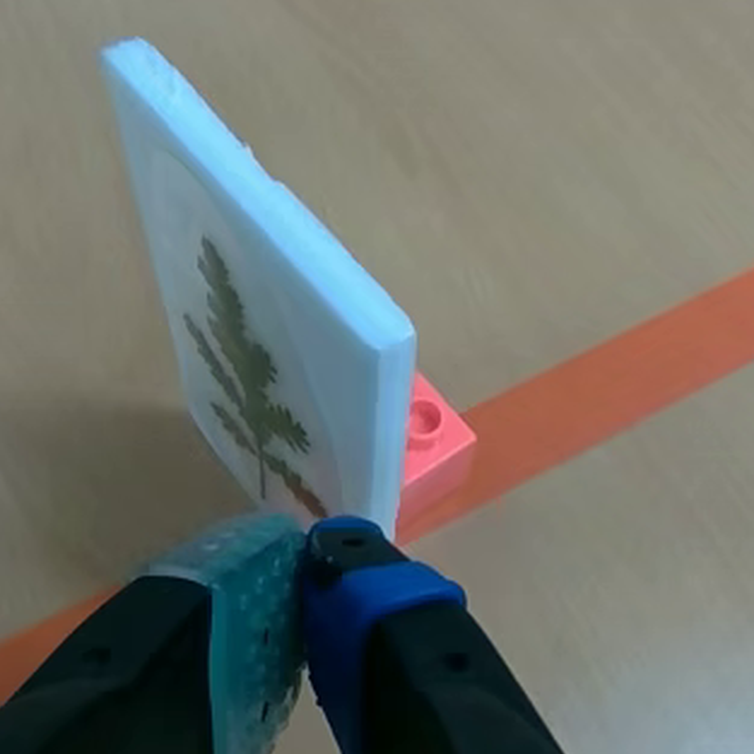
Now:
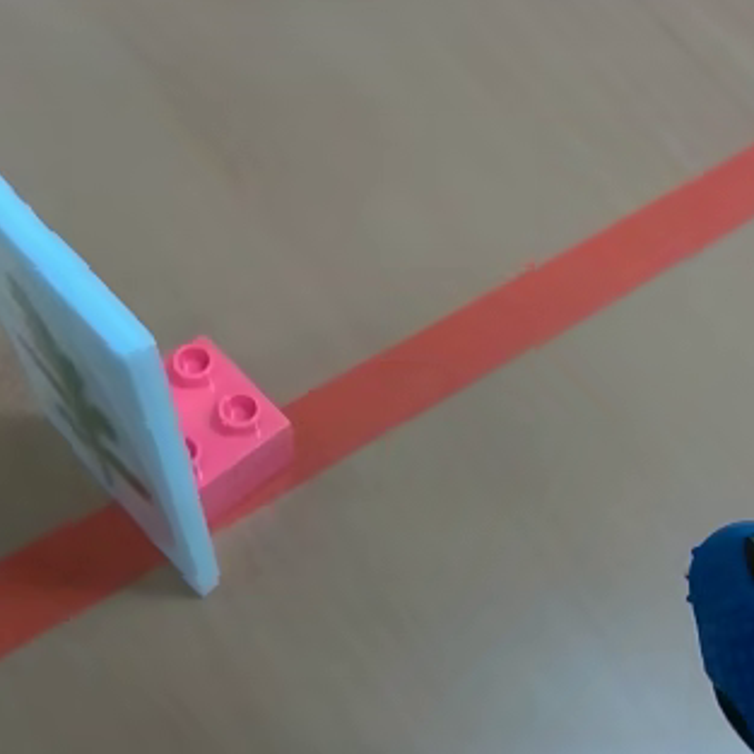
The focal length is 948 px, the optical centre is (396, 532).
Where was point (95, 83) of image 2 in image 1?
[252, 46]
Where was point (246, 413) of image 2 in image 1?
[428, 422]
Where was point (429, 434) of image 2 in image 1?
[623, 459]
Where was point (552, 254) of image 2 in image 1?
out of view
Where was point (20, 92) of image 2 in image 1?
[170, 53]
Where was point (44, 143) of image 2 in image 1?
hidden
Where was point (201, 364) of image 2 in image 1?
hidden
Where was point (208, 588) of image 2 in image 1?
hidden
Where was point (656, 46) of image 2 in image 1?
out of view
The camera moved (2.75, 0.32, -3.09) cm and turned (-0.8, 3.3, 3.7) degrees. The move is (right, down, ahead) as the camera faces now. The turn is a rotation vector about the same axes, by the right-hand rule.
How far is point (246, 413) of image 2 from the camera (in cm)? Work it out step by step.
Same point in image 1: (428, 422)
Lens distortion: small
Without the rotation = (428, 422) rotated by (0.8, -3.3, -3.7) degrees = (366, 409)
Shift in x = 366 − 246 = 120 px
Pixels from centre = 366 − 396 = -30 px
Depth = (focal length × move right − pixels from centre × move ahead) / shift = (948 × 2.75 − (-30) × (-3.09)) / 120 = (2607 − 92.7) / 120 = 2514.3 / 120 = 21.0 cm
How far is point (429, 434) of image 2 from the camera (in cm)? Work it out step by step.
Same point in image 1: (623, 459)
Lens distortion: small
Without the rotation = (623, 459) rotated by (0.8, -3.3, -3.7) degrees = (561, 434)
Shift in x = 561 − 429 = 132 px
Pixels from centre = 561 − 396 = 165 px
Depth = (focal length × move right − pixels from centre × move ahead) / shift = (948 × 2.75 − 165 × (-3.09)) / 132 = (2607 − (-509.85)) / 132 = 3116.85 / 132 = 23.6 cm
